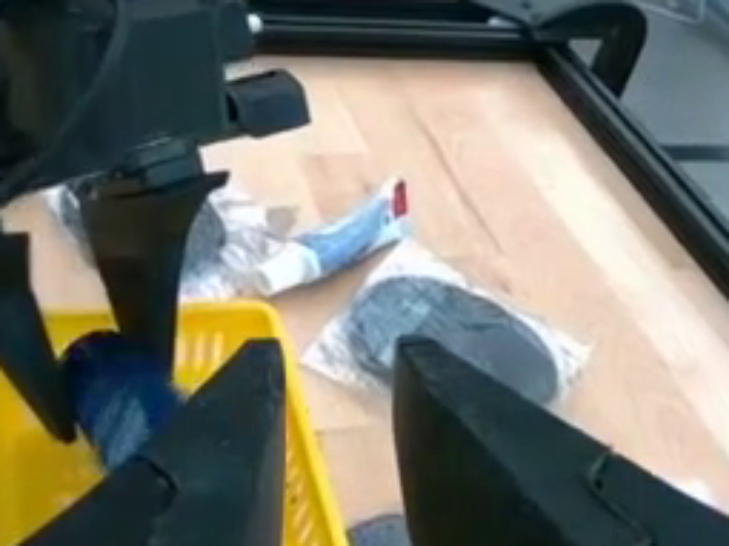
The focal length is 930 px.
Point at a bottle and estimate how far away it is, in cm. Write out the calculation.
Position in the image: (110, 393)
Edges: (75, 418), (158, 363)
Size in pixels = sqrt((158 - 75)^2 + (418 - 363)^2) = 100 px
True size ≈ 3.0 cm
Depth = focal length * true size / size in pixels = 930 * 3.0 / 100 = 27.9 cm
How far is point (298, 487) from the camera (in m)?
0.304
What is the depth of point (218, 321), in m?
0.353
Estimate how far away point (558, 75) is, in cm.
64.3
